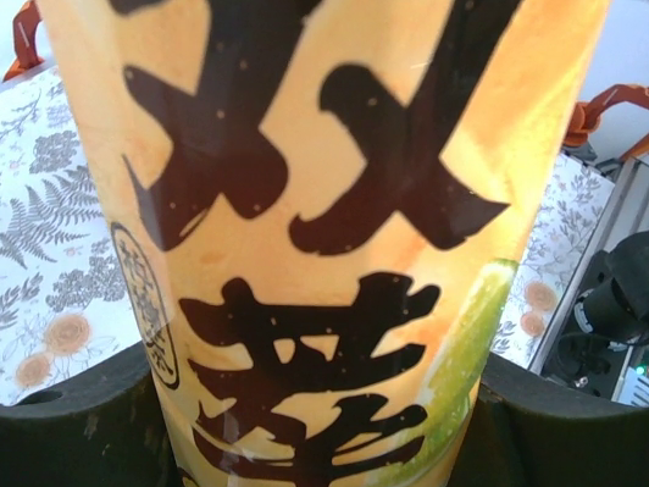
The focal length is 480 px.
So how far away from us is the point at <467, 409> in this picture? 8.1 centimeters.
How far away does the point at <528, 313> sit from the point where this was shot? 54.5 centimeters.
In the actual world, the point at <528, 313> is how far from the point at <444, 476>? 50.3 centimeters.
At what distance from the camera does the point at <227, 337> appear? 6.3 centimeters.
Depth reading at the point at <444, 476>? 8.9 centimeters.
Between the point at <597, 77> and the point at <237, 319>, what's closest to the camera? The point at <237, 319>.
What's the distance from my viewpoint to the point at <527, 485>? 6.8 centimeters.
